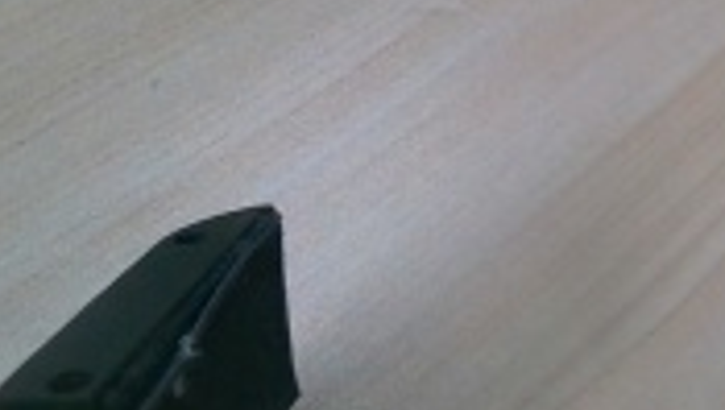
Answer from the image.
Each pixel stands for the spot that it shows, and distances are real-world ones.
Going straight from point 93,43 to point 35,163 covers 2.1 centimeters.
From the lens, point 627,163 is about 15.3 centimeters away.
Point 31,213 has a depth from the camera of 13.6 centimeters.
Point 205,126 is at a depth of 14.5 centimeters.
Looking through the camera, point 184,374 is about 7.6 centimeters away.
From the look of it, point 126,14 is 15.1 centimeters from the camera.
